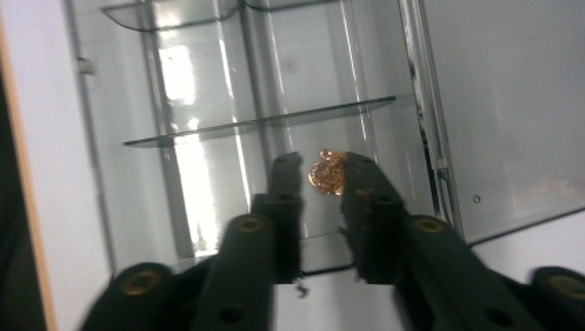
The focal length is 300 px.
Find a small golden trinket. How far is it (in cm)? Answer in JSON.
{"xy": [327, 173], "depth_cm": 15.1}
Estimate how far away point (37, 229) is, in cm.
15.5
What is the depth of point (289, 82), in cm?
15.1
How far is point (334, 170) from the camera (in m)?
0.15
